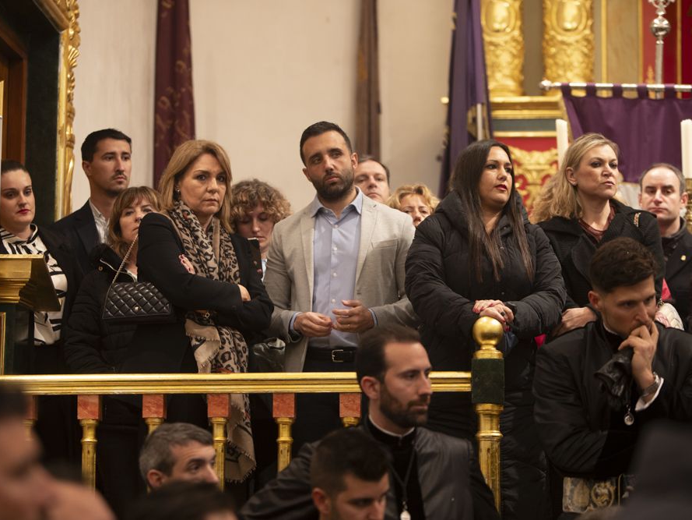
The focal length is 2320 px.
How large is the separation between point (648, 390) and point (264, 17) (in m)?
12.3

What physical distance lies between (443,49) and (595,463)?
12261mm

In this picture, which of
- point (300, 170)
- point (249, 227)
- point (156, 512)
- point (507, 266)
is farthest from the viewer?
point (300, 170)

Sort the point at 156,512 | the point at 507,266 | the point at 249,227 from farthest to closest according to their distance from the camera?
the point at 249,227
the point at 507,266
the point at 156,512

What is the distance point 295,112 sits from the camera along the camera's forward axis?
19481 millimetres

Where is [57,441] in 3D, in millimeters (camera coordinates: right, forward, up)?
(-1192, 9582, -748)

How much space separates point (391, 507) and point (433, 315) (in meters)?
1.62

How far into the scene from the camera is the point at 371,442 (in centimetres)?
701

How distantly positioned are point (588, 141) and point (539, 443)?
211 centimetres

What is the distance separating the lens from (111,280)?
10.1m

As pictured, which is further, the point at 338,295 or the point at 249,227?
the point at 249,227

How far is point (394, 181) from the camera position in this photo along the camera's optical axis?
1938cm

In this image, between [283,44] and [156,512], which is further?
[283,44]

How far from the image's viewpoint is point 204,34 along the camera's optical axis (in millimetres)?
19608

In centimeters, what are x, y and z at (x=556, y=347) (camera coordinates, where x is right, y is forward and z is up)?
(75, 824, -31)

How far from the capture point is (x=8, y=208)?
34.2ft

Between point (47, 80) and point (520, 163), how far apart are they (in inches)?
214

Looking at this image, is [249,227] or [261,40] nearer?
[249,227]

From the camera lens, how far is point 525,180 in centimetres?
1797

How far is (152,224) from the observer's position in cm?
926

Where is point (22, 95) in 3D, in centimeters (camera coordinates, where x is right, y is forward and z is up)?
(-188, 1347, 95)

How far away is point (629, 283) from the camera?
26.1 feet

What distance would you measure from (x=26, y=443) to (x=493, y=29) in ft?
51.9
